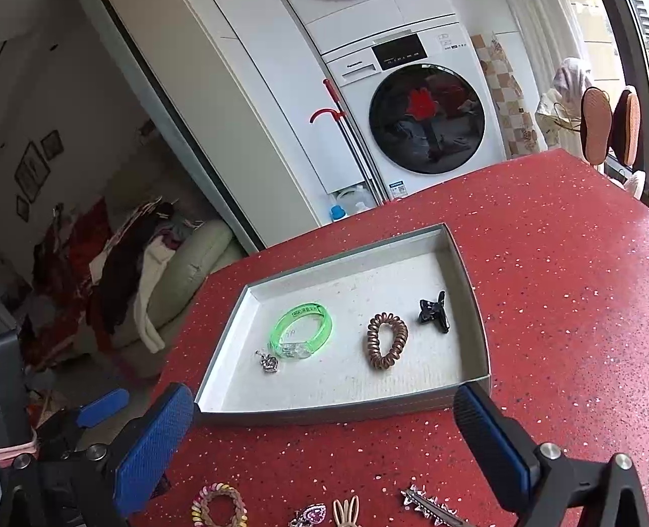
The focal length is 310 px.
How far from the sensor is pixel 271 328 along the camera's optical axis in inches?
15.47

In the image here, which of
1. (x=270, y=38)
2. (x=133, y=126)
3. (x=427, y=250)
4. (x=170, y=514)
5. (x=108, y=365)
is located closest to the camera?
(x=170, y=514)

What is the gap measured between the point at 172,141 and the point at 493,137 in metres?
1.339

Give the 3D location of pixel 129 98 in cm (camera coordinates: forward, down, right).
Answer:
(165.2, -122.1, -135.7)

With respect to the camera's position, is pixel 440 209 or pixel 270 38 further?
pixel 270 38

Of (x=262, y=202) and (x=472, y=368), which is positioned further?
(x=262, y=202)

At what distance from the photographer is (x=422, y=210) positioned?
0.462 meters

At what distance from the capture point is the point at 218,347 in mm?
357

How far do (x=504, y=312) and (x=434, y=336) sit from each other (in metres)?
0.073

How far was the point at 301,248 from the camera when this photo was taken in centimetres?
54.1

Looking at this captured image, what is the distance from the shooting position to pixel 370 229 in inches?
19.05

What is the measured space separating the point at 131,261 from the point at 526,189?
1.330 m

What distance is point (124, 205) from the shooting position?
1567 mm

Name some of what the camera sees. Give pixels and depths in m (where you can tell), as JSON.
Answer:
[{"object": "braided bracelet", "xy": [221, 514]}, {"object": "silver spiked barrette", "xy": [437, 511], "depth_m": 0.144}, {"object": "small jewelled brooch", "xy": [308, 516], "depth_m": 0.172}]

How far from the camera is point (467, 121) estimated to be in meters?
1.120

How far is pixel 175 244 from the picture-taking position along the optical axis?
1.169 m

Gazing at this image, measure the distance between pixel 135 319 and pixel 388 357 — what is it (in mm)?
1124

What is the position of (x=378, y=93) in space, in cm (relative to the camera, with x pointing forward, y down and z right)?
(111.8, -70.1, 22.0)
